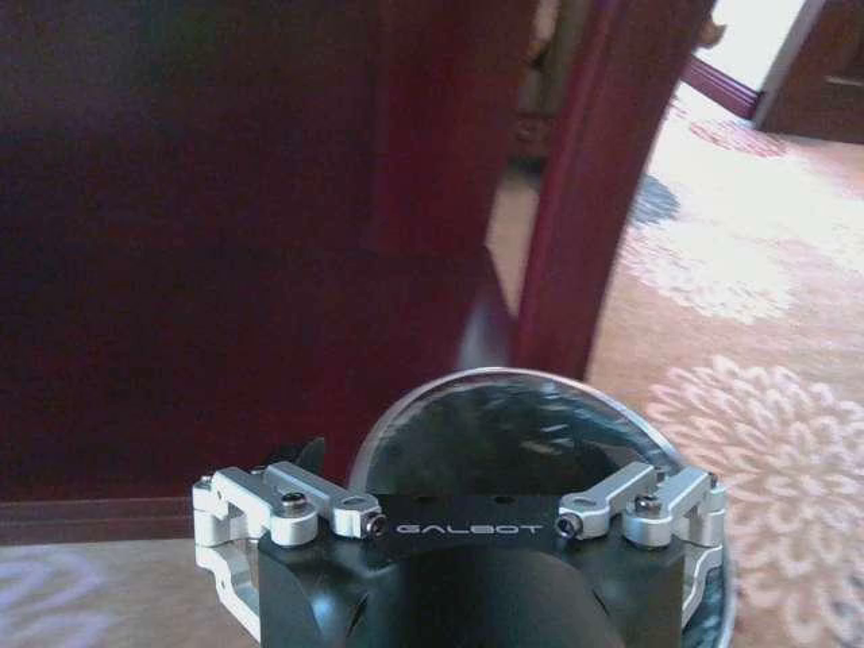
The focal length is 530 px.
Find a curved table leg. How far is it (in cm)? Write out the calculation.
Pixel: (593, 176)
Endpoints: (548, 161), (634, 190)
Size in pixels = sqrt((634 - 548)^2 + (190 - 161)^2) = 91 px
Actual size ≈ 6.8 cm
Depth = focal length * actual size / size in pixels = 530 * 6.8 / 91 = 39.6 cm
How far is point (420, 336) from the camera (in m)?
0.705
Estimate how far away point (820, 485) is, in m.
0.662
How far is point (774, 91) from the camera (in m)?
1.641
